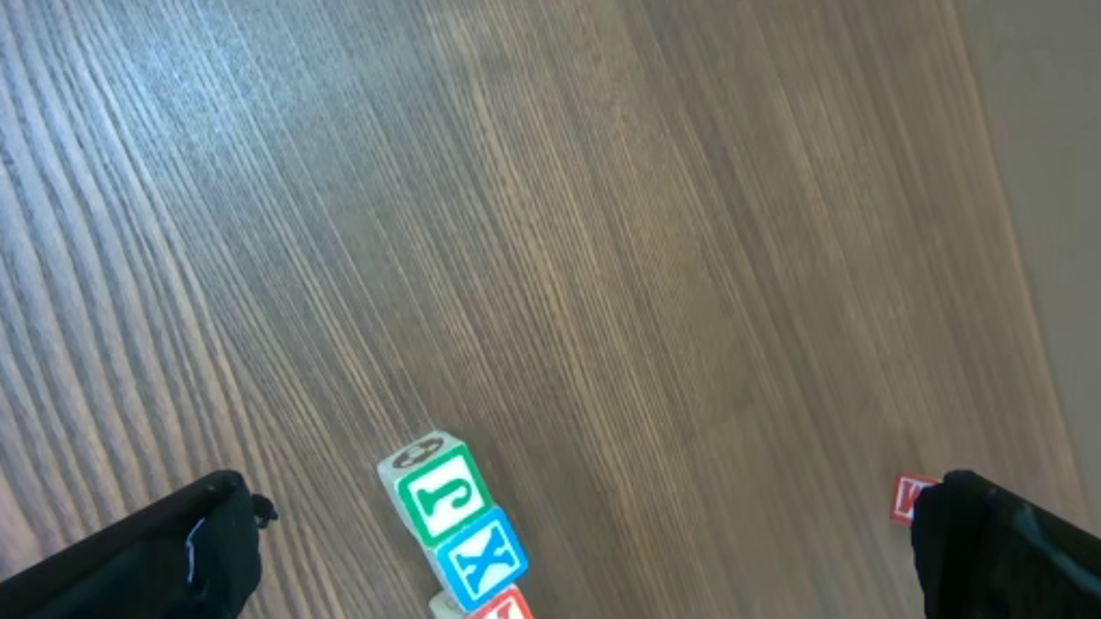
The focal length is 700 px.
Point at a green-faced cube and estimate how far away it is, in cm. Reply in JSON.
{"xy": [431, 477], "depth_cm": 25.8}
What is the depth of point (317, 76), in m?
0.27
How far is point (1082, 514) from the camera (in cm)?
53.7
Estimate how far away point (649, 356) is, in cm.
34.4
